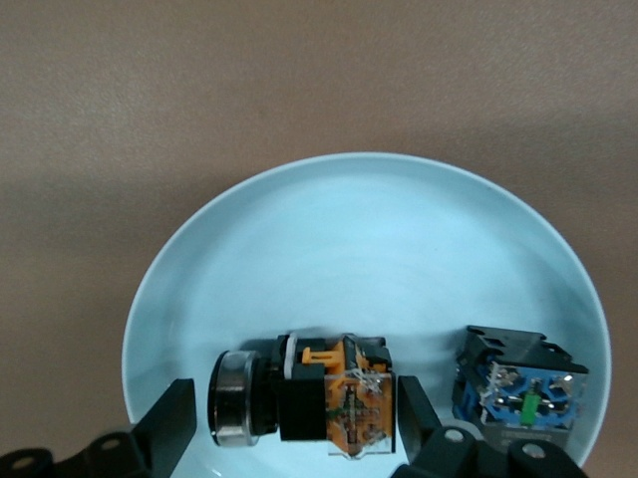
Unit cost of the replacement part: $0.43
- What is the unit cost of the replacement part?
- $0.43
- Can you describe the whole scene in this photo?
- A round, light blue plate sits on a plain brown surface. Two small electrical-looking parts are on it, one with an orange section and a silver-rimmed knob or button, the other black with blue and green parts. Black gripper fingers reach in from the bottom edge.
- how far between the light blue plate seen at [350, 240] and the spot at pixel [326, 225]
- Around 1.1 centimeters.
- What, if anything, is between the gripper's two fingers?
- An electrical-looking part with a silver-rimmed end and an orange section is between the fingers, though it isn't clear that they are gripping it.
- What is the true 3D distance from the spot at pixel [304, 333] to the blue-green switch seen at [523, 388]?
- Around 8.2 centimeters.
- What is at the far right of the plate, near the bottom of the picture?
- It is a small black, clear-sided electrical part, likely a switch block, with blue and green pieces inside.
